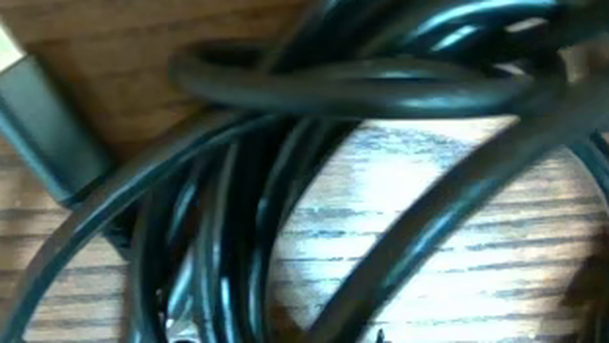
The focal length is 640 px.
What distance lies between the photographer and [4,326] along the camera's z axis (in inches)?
4.28

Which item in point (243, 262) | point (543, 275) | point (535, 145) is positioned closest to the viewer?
point (535, 145)

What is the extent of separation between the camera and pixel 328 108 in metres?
0.080

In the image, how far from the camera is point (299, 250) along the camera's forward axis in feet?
0.374

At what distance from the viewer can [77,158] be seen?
9.8 centimetres

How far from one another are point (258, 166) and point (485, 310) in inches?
2.28

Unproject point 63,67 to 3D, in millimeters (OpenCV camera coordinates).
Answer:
(-37, -16, 96)

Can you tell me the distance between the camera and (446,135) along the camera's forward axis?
106 millimetres

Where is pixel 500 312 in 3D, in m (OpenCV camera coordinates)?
(0.038, 0.027, 0.124)

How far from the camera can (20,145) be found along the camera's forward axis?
0.314 ft

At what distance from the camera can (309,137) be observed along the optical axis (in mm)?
94

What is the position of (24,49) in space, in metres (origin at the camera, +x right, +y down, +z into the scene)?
(-0.042, -0.018, 0.094)

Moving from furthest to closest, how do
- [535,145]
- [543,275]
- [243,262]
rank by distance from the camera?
[543,275]
[243,262]
[535,145]

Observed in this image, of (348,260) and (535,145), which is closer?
(535,145)

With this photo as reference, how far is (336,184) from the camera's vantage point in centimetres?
10.9

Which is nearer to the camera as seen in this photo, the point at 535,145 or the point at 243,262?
the point at 535,145

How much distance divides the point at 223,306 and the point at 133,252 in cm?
1.7

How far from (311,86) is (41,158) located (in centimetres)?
4.5

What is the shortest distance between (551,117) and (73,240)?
0.232 ft

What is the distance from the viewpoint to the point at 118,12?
0.093 meters

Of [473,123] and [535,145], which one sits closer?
[535,145]

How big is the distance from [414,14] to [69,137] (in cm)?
5.4
